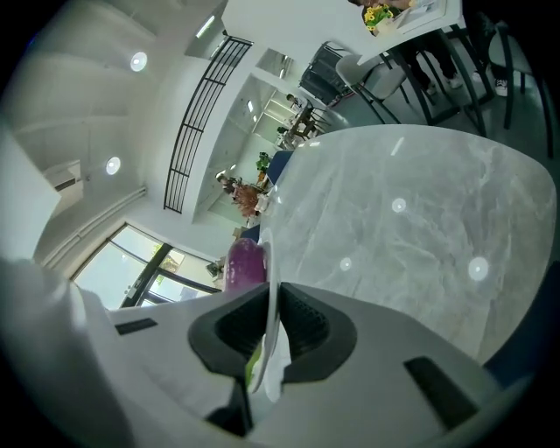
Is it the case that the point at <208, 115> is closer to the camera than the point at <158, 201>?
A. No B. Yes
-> B. Yes
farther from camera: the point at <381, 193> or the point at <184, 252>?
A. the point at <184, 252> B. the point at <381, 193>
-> A. the point at <184, 252>
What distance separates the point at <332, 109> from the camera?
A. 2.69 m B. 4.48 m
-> A. 2.69 m
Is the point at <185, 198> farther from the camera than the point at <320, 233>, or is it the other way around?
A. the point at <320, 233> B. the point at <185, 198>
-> B. the point at <185, 198>
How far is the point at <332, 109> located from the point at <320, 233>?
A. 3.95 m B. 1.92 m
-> A. 3.95 m
